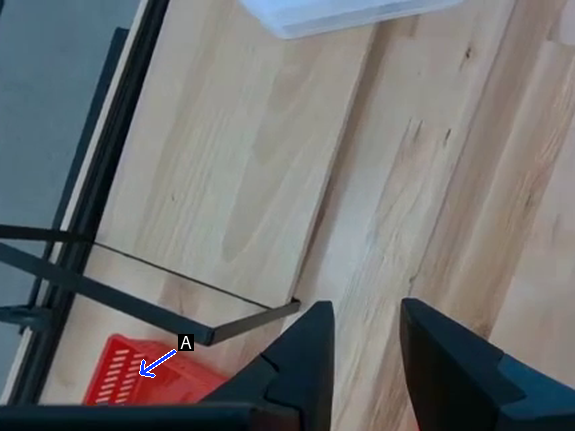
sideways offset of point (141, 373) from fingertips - left by 0.192 m
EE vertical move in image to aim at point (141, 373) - down
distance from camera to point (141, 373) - 0.424 m
